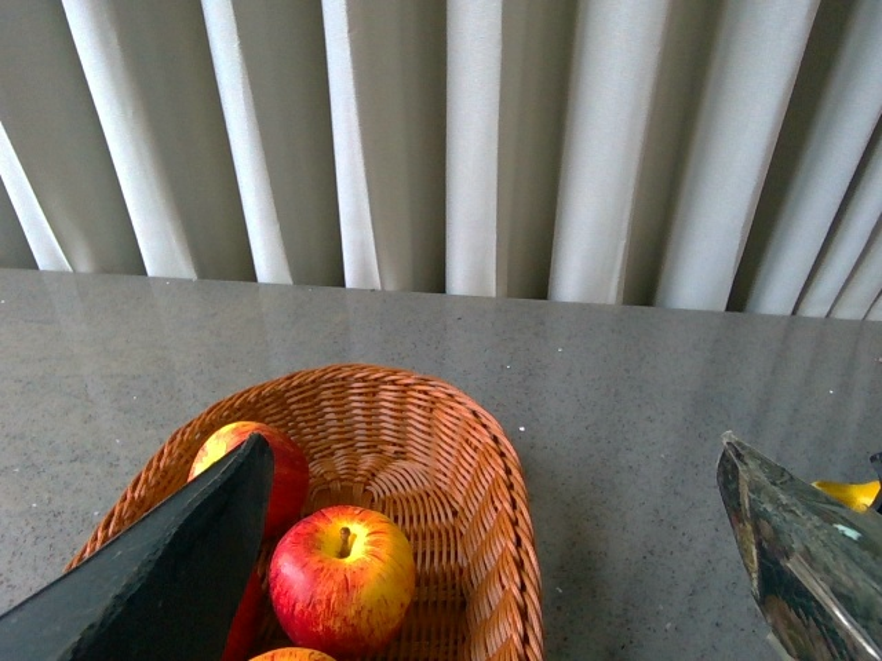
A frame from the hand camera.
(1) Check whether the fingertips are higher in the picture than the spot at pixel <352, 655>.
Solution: Yes.
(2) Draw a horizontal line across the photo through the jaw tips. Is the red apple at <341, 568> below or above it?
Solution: The red apple at <341, 568> appears below the jaw tips in the photo.
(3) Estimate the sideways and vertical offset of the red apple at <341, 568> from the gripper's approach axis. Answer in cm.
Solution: It's 5.5 centimetres left and 15.5 centimetres down in the gripper's frame.
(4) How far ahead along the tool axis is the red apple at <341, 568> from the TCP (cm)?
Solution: Around 9.4 centimetres to go.
